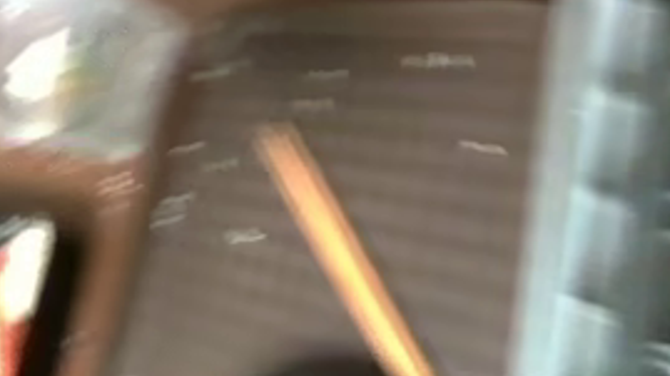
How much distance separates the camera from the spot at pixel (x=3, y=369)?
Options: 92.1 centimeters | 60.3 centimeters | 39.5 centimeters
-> 60.3 centimeters
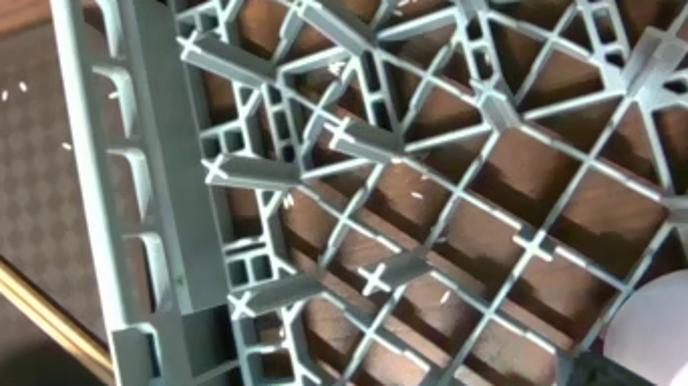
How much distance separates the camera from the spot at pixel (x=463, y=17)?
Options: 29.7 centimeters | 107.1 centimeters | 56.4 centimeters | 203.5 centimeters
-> 29.7 centimeters
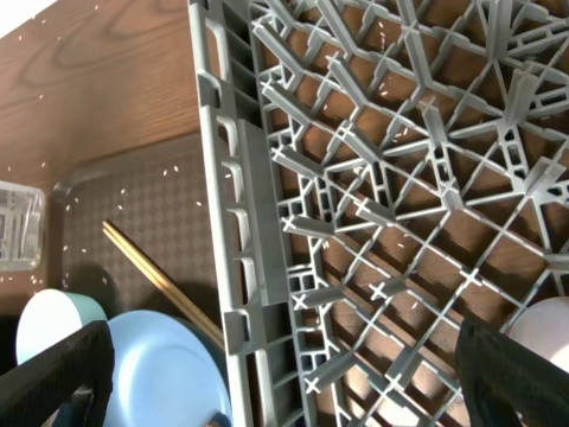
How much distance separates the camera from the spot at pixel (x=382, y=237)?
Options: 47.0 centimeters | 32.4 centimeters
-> 32.4 centimeters
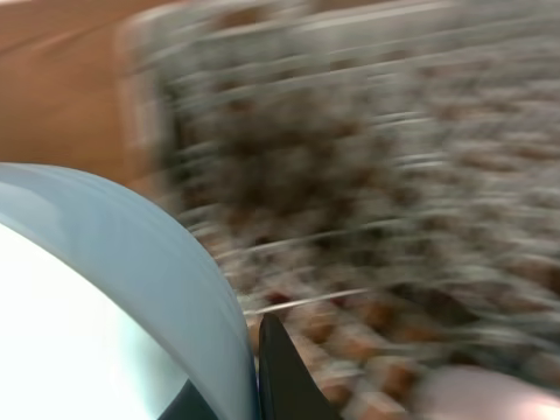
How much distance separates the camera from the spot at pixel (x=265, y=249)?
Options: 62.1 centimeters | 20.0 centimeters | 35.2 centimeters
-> 35.2 centimeters
